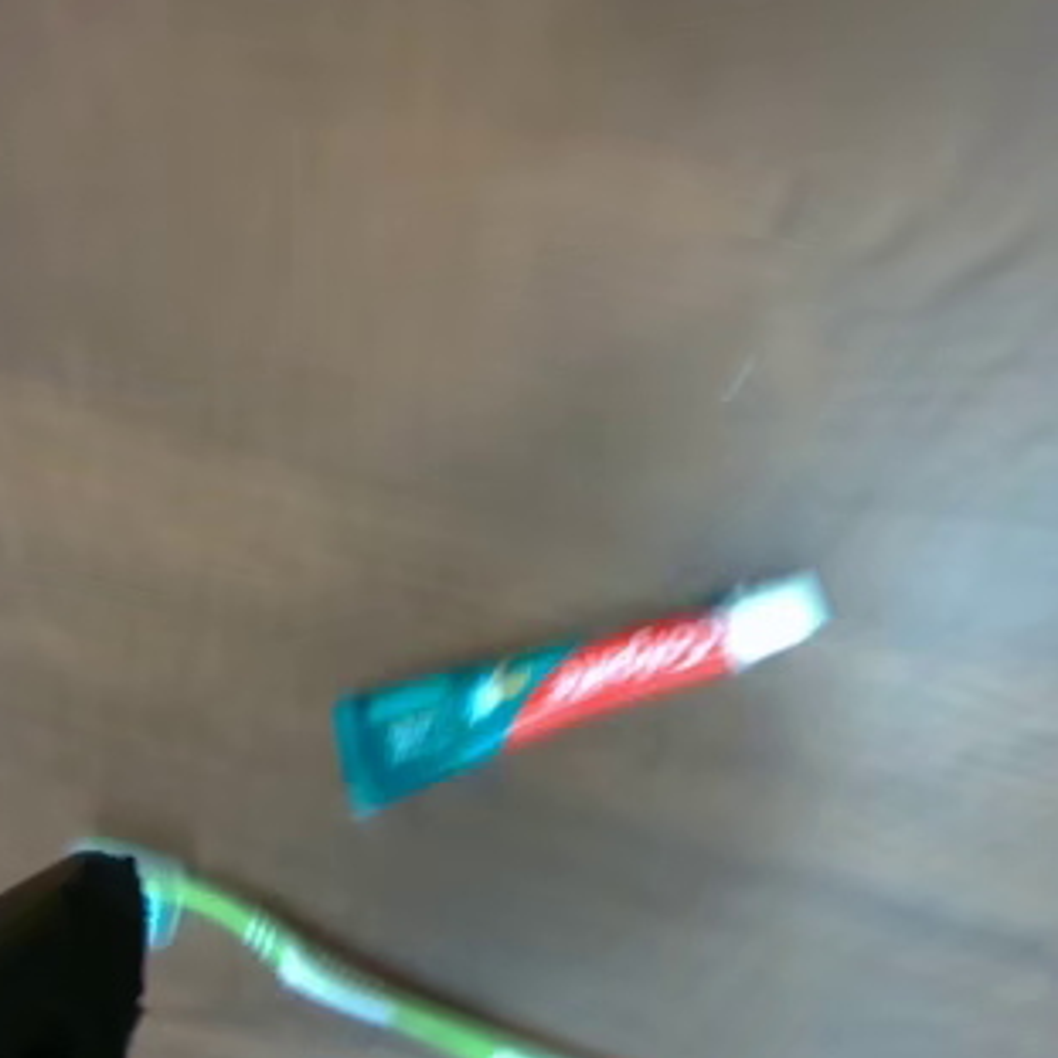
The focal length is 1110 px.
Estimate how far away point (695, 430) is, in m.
0.346
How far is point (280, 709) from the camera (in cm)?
35.1
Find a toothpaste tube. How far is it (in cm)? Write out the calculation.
Position in the image: (423, 726)
Opposite edges: (345, 757), (823, 598)
Apparent size = √((823 − 345)² + (757 − 598)²) = 504 px
True size ≈ 15.5 cm
Distance = focal length × true size ÷ apparent size = 1110 × 15.5 ÷ 504 = 34.1 cm
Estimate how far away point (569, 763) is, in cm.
34.2
